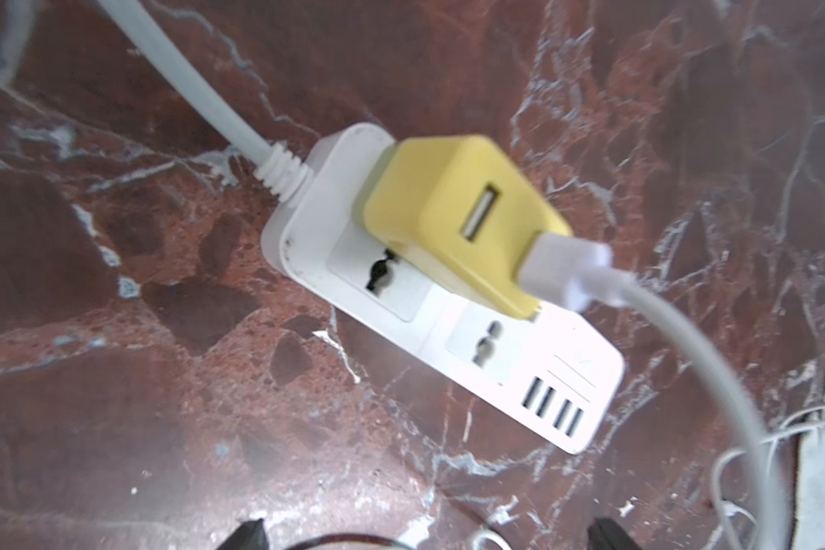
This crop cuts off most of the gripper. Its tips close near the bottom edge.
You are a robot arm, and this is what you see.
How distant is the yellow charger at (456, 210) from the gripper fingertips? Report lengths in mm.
Around 69 millimeters

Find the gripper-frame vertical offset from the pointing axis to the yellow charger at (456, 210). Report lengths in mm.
Up 64 millimeters

